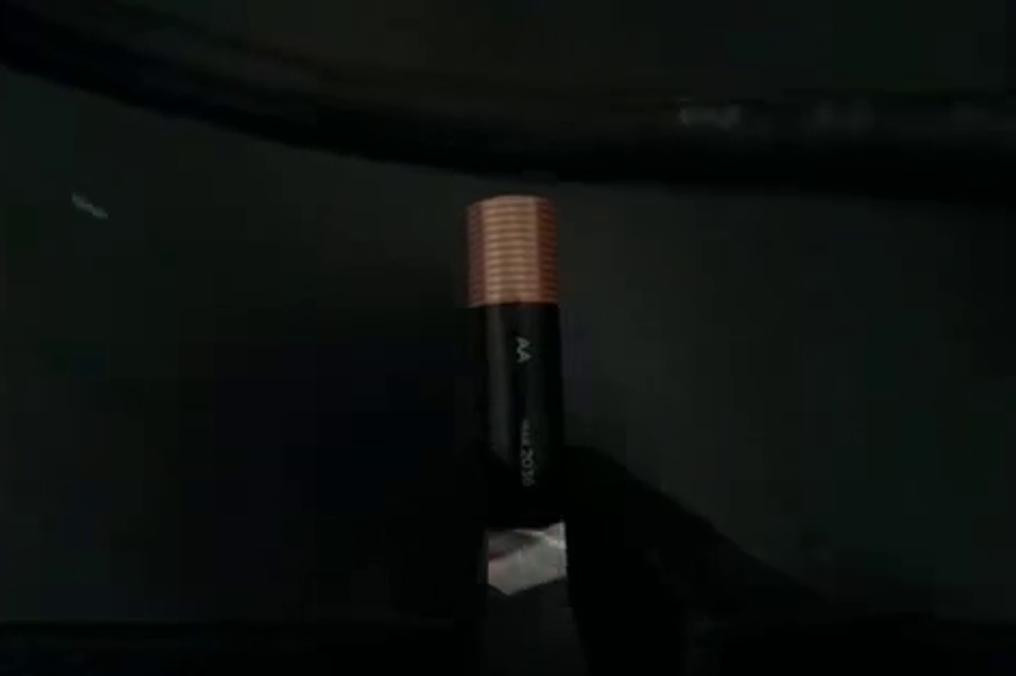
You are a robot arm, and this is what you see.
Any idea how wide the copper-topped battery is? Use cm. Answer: 1.3
